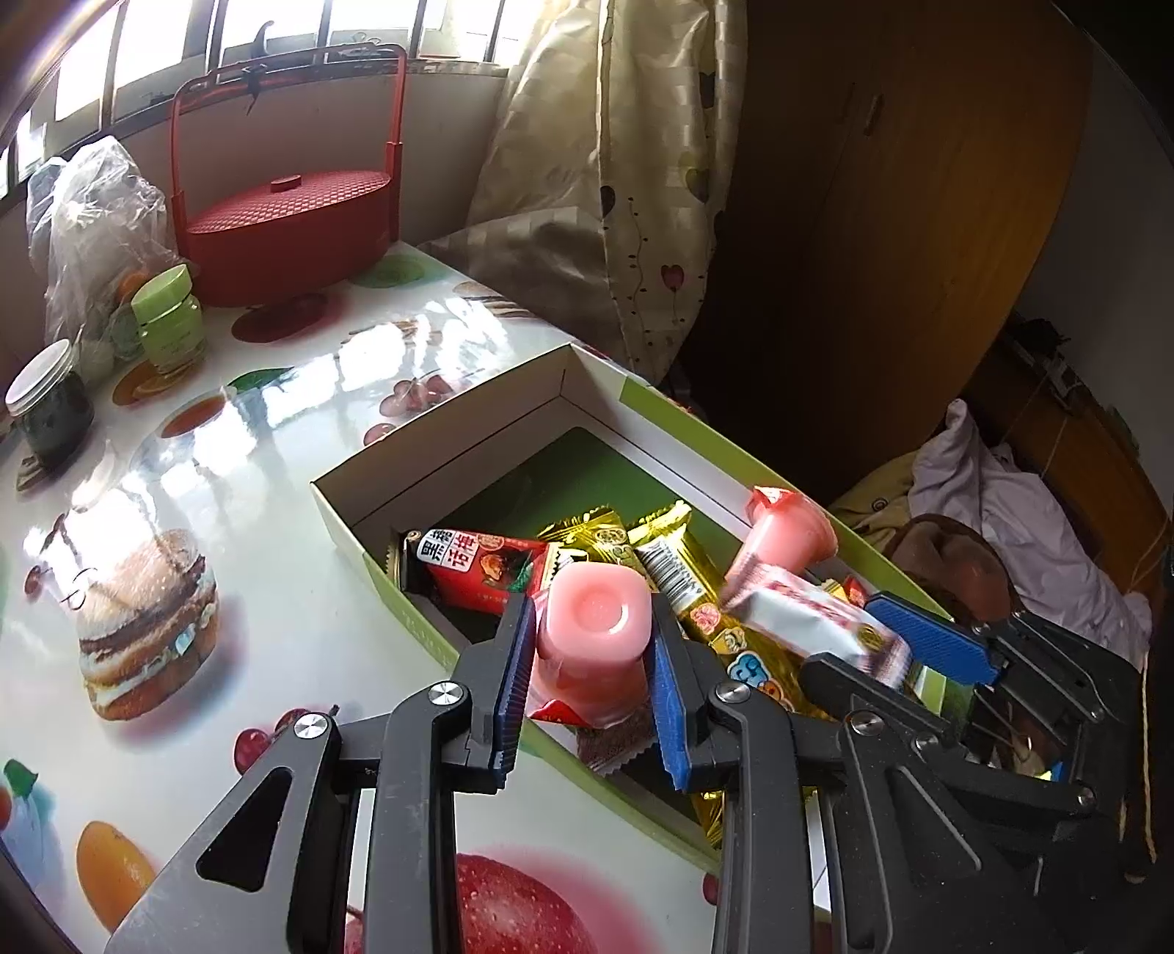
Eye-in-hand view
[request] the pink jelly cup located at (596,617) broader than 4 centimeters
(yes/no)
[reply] no
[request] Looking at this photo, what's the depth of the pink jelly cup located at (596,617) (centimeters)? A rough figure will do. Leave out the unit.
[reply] 10
